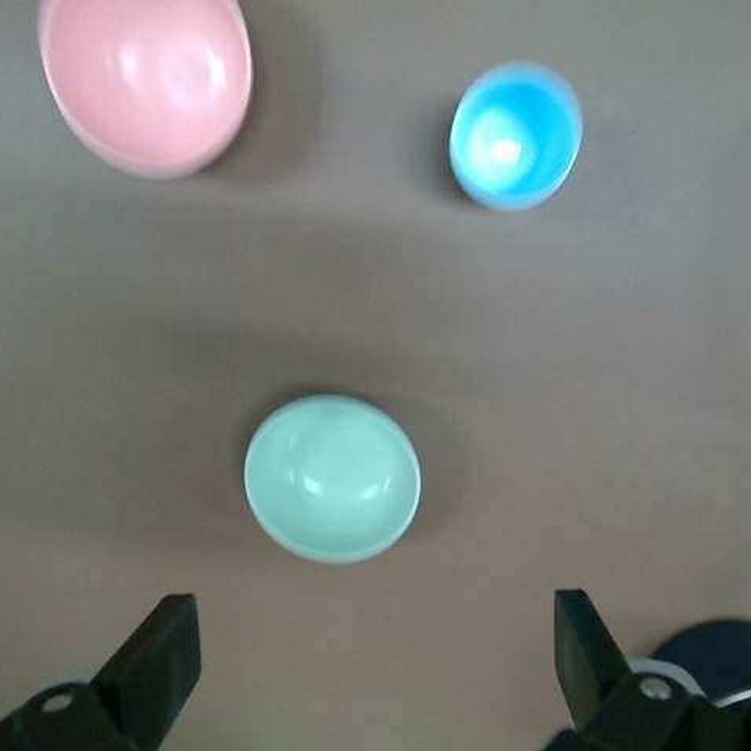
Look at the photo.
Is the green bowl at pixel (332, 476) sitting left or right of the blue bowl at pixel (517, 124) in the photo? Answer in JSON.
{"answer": "left"}
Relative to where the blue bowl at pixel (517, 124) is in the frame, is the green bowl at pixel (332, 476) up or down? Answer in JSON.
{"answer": "down"}
